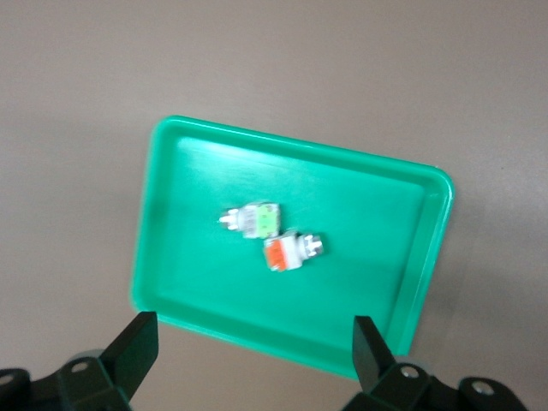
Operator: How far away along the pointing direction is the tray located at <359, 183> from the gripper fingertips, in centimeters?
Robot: Still 21.4 cm.
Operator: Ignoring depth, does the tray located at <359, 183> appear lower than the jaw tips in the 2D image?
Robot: No.
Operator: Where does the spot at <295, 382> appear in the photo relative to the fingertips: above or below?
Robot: The spot at <295, 382> appears below the fingertips in the photo.
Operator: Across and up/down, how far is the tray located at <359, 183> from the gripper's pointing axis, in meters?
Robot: It's 0.102 m right and 0.072 m up in the gripper's frame.
